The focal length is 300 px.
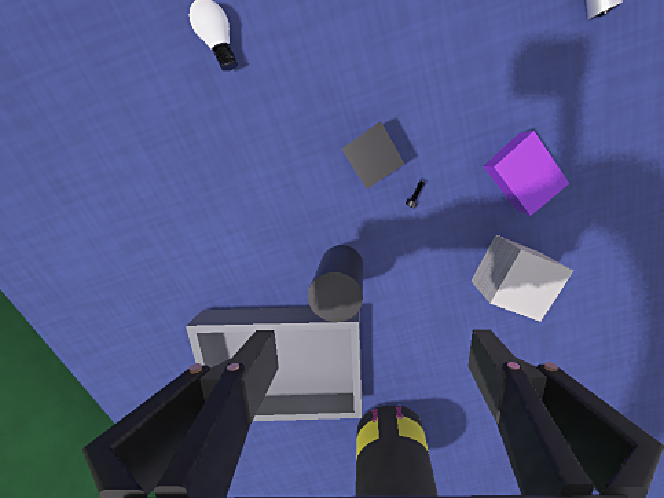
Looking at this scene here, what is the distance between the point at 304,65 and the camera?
0.776 ft

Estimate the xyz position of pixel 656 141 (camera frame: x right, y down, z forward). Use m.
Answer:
(0.259, -0.084, 0.215)

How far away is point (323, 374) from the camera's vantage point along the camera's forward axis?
0.304m

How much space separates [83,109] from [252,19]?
14.1 centimetres

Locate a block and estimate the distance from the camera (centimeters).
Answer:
(373,156), 21.6 centimeters

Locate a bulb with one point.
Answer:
(213, 30)

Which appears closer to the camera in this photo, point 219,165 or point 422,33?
point 422,33

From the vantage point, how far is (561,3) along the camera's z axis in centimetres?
20.5

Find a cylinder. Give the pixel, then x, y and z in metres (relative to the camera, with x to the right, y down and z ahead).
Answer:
(337, 285), at (0.007, 0.027, 0.206)

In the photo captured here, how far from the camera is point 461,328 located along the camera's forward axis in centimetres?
27.7

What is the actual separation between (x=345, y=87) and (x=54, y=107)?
0.696ft

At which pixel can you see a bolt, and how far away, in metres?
(415,196), 0.244 metres

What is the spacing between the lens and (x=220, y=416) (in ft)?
0.327

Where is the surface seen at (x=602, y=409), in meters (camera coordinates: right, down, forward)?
(0.090, 0.053, 0.083)

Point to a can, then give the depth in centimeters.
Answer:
(392, 454), 24.9 centimeters

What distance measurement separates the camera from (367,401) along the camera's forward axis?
0.312 meters

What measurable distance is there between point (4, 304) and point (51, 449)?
199 mm

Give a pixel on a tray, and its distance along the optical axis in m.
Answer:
(301, 359), 0.302 m

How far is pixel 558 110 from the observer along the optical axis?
0.220m

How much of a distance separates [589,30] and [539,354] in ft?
0.891

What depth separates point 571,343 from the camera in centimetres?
26.8
